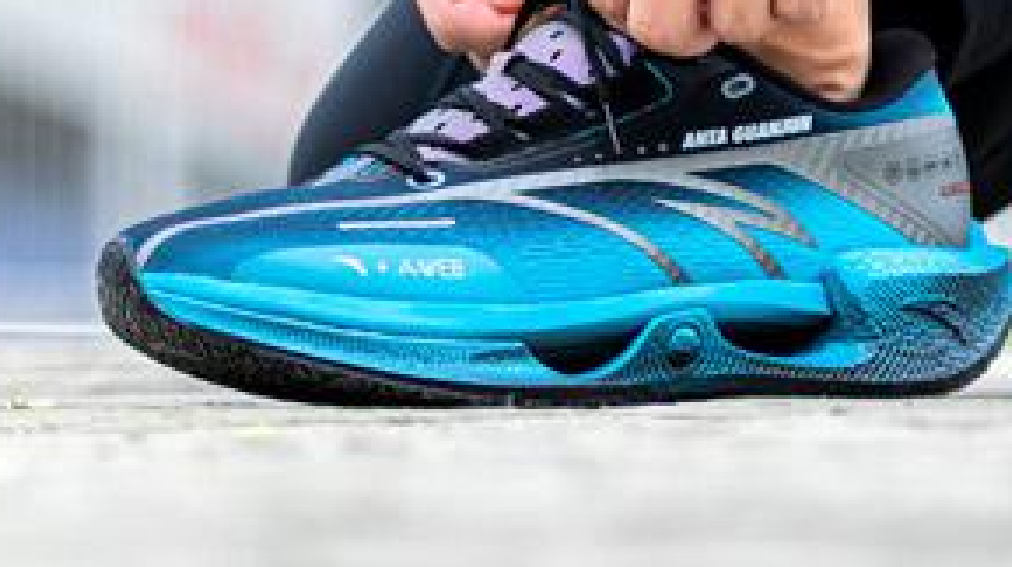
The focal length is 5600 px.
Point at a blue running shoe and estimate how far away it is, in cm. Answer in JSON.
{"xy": [590, 239], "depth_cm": 182.5}
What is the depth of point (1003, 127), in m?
2.126
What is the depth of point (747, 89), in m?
1.864
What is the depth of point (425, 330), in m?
1.792
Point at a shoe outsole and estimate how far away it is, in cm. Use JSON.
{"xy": [639, 372], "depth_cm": 182.8}
